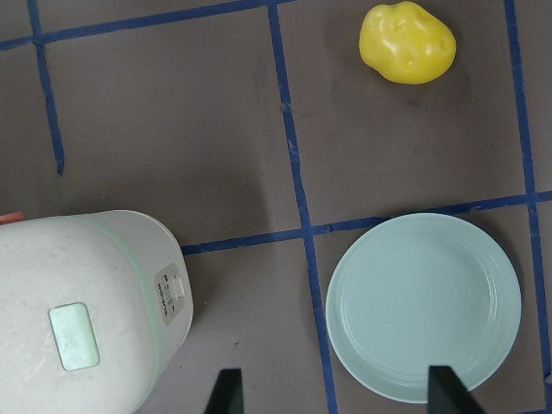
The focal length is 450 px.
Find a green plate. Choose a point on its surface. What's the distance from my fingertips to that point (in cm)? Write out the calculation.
Where the fingertips would meet: at (334, 390), depth ≈ 16.0 cm
Green plate: at (425, 293), depth ≈ 48.2 cm
Ahead = object depth - fingertip depth = 48.2 - 16.0 = 32.2 cm
Right of the fingertips ≈ 11.9 cm
Down from the fingertips ≈ 1.7 cm
Straight-line distance = √(ahead² + right² + down²) = √(32.2² + 11.9² + 1.7²) = 34.4 cm
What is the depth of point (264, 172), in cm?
47.5
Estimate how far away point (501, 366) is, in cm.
49.6
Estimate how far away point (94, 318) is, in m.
0.304
